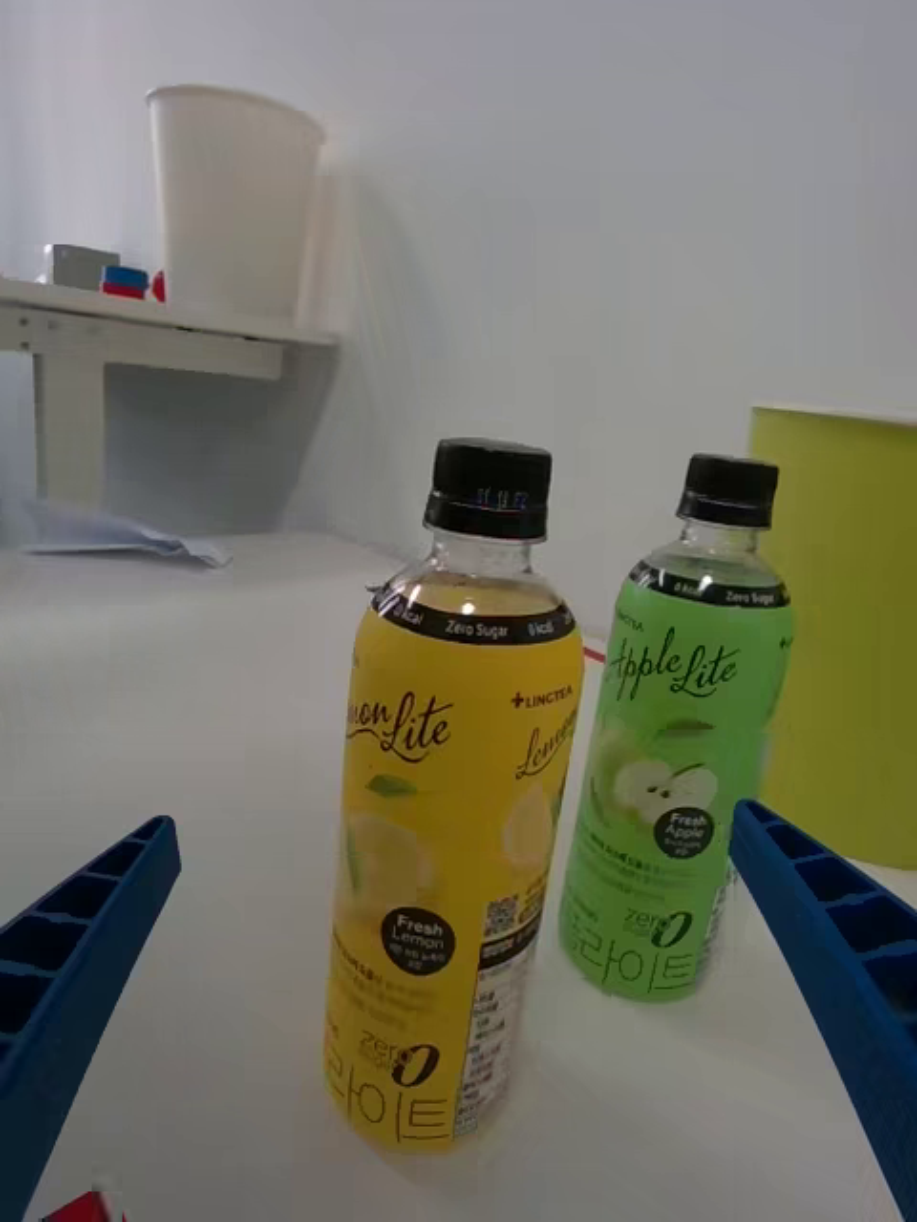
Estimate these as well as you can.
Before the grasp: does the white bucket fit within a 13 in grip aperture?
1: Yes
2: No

1: Yes

